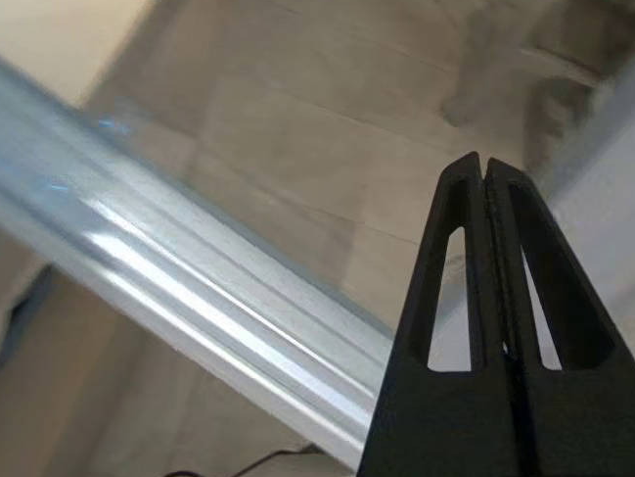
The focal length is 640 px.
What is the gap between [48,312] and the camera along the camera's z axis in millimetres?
855

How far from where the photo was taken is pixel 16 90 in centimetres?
35.0

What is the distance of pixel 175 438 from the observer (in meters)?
1.196

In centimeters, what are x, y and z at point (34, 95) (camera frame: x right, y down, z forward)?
(-14.2, -7.4, 35.2)

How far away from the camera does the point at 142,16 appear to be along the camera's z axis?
48.9 centimetres

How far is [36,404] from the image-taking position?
2.658 feet

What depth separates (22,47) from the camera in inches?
17.61

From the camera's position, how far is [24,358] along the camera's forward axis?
0.829 m

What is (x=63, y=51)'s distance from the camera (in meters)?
0.454

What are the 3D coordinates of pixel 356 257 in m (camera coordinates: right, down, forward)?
(0.091, 0.040, 1.408)

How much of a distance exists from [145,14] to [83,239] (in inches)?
9.44

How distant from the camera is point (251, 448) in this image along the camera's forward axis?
1.224 meters

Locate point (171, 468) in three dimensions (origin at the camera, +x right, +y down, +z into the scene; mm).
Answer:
(-241, 392, 1169)

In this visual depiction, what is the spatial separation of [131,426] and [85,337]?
14.91 inches
